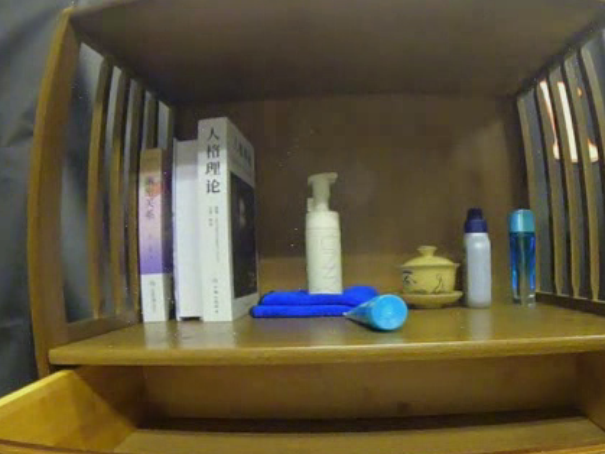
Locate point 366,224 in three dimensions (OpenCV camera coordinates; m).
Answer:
(0.092, -0.005, 0.690)

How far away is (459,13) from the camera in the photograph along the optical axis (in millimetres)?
442

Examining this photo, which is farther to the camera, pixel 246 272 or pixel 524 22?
pixel 246 272

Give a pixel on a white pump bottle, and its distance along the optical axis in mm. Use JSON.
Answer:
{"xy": [325, 233], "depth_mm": 583}

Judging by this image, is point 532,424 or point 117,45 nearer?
point 532,424

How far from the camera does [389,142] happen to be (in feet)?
2.311

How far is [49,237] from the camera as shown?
375 millimetres

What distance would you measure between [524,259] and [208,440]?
464mm

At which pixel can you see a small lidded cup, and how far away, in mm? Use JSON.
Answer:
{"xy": [429, 275], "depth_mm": 553}

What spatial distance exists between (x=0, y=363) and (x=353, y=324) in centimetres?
80.9

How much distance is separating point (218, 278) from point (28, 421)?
0.284 metres

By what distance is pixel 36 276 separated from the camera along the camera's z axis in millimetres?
354

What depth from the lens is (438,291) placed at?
1.812 feet

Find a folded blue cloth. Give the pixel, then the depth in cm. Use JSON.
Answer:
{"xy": [311, 302], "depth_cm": 53.2}

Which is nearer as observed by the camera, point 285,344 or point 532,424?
point 285,344

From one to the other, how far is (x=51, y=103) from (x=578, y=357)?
59.9cm

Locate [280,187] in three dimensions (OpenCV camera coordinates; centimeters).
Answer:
(-3.2, -6.9, 70.6)

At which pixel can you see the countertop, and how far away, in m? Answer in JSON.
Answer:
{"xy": [195, 343], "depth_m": 0.373}

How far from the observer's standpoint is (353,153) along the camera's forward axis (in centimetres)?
70.6

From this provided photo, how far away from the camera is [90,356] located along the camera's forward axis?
347 millimetres

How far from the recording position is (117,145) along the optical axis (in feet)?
1.705

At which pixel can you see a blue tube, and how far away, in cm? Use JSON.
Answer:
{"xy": [379, 313], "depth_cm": 37.9}
